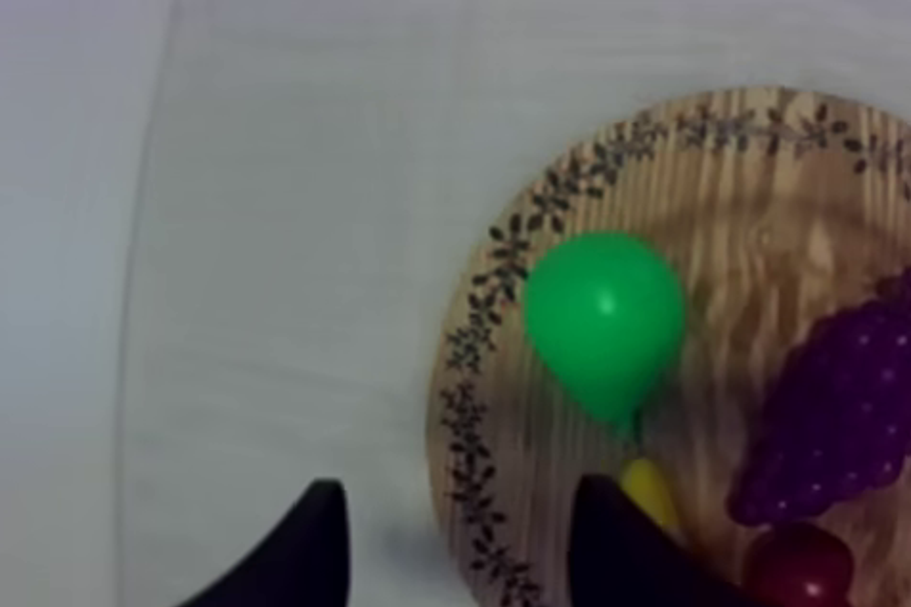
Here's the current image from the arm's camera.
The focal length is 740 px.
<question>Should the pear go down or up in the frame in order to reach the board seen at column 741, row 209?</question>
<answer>up</answer>
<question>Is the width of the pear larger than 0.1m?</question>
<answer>no</answer>
